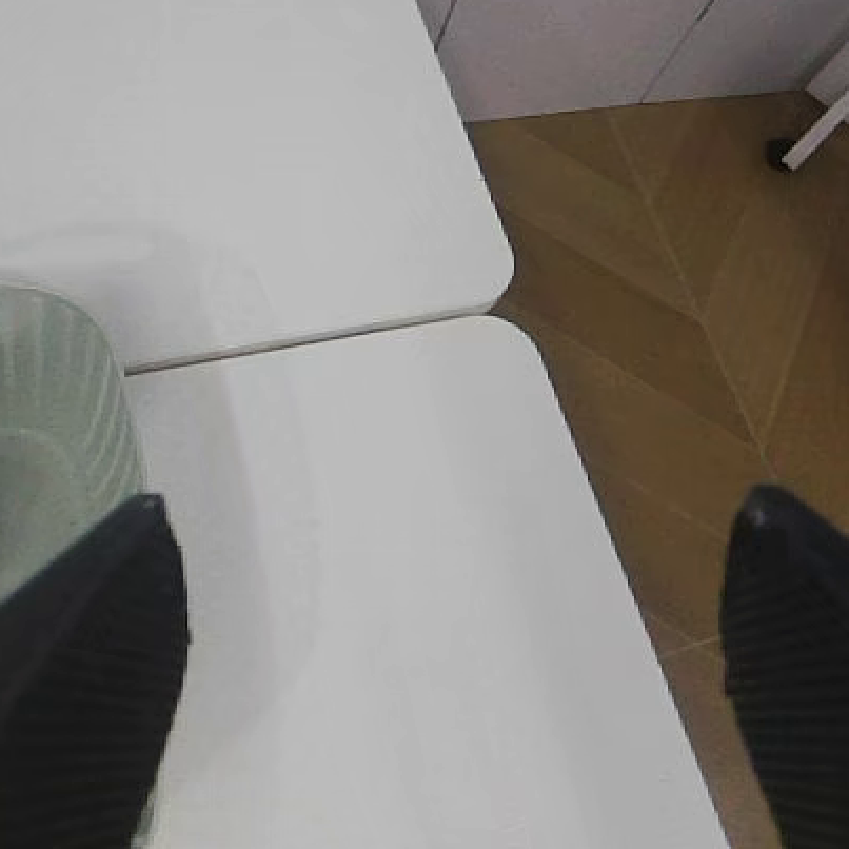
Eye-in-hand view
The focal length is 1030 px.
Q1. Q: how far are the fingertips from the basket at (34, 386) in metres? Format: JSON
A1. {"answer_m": 0.336}

